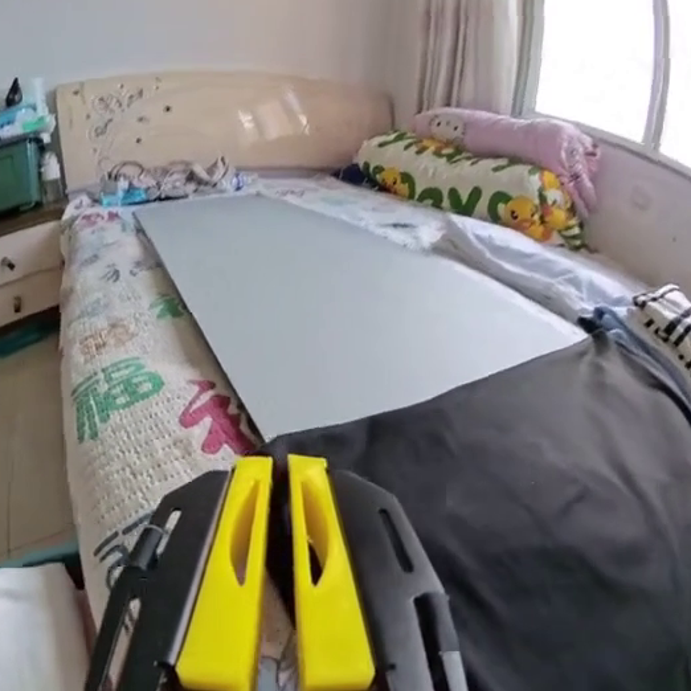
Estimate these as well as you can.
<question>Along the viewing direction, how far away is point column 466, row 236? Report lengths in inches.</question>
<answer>It's about 32.9 inches away.</answer>
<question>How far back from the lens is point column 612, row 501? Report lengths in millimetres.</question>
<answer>The depth is 252 millimetres.</answer>
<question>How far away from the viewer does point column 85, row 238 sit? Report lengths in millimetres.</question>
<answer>The camera is 913 millimetres from point column 85, row 238.</answer>
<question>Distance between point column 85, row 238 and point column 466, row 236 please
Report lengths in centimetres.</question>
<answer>It comes to 100.8 centimetres.</answer>
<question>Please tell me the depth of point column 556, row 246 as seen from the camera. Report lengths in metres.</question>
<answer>It's roughly 1.541 metres from the lens.</answer>
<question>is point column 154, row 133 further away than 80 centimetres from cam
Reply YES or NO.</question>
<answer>YES.</answer>
